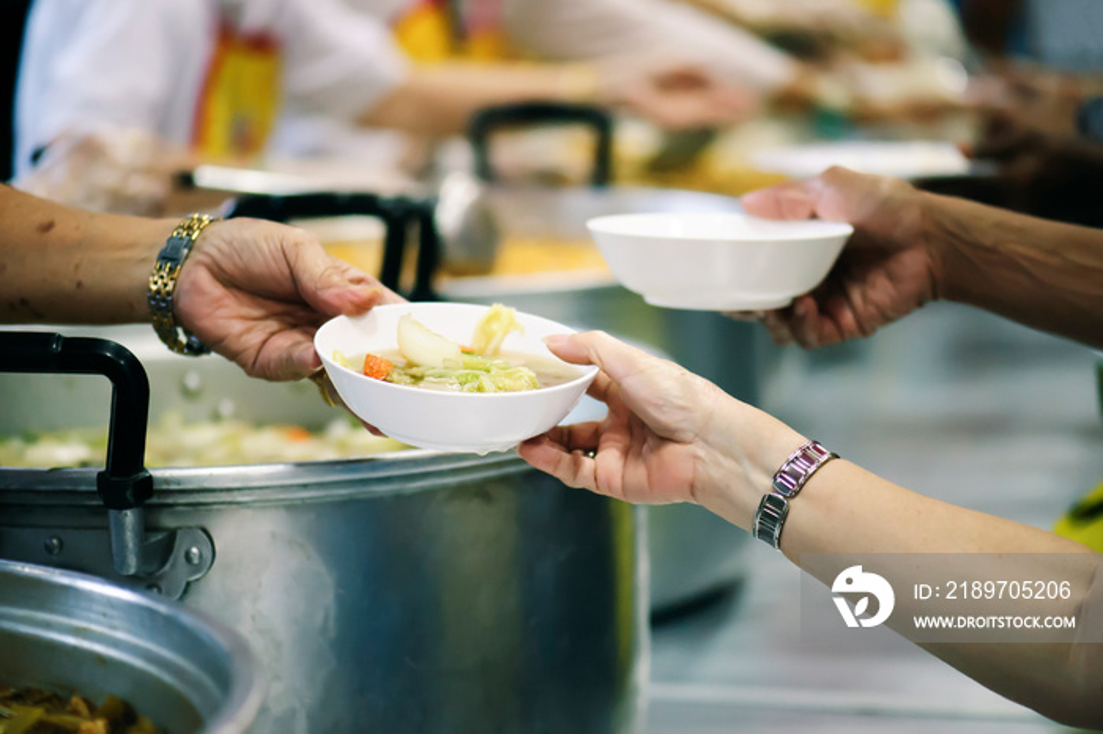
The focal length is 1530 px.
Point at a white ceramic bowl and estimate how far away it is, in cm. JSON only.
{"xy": [446, 407], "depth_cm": 70.5}
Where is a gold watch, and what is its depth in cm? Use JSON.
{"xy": [169, 285], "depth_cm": 87.3}
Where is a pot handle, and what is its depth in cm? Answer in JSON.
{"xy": [355, 207], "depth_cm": 104.4}
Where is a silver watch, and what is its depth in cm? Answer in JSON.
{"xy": [787, 490], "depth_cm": 77.8}
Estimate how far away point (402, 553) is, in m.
0.814
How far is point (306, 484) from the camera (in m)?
0.784
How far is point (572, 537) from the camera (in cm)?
87.4
